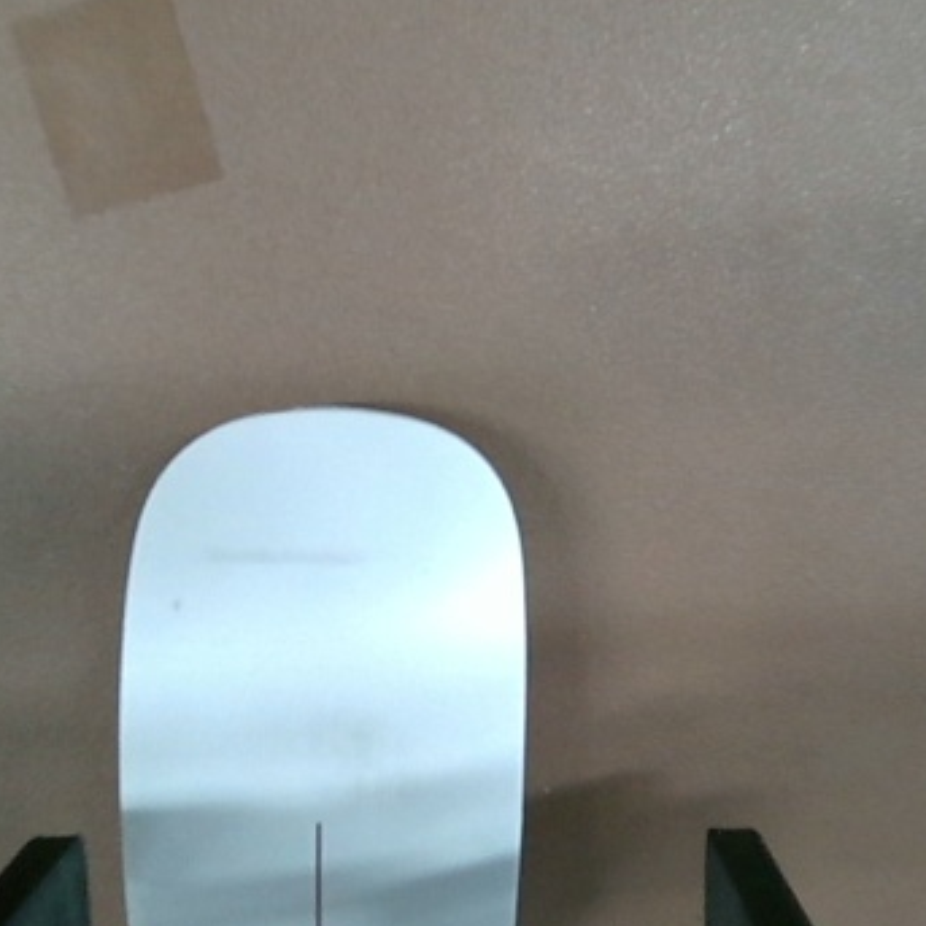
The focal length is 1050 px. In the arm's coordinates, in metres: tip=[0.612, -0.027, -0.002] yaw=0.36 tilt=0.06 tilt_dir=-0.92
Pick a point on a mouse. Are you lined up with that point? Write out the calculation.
Mouse: at (325, 743)
Spot straight below the gripper: (401, 852)
Gap right in the picture ~ -0.011 m
Gap up in the picture ~ 0.023 m
Picture right, in the arm's axes = (cos(yaw), sin(yaw)) = (cos(0.36), sin(0.36)) = (0.936, 0.352)
Picture up, in the arm's axes = (-sin(yaw), cos(yaw)) = (-0.352, 0.936)
Move = gap right * picture right + gap up * picture up = -0.011 * (0.936, 0.352) + 0.023 * (-0.352, 0.936) = (-0.018, 0.018) m
Target = tip + move = (0.612, -0.027) + (-0.018, 0.018) = (0.594, -0.009) m
Length of the move = sqrt((-0.018)**2 + 0.018**2) = 0.025 m
Lined up (within 0.02 m)? 0.025 >= 0.02, so no
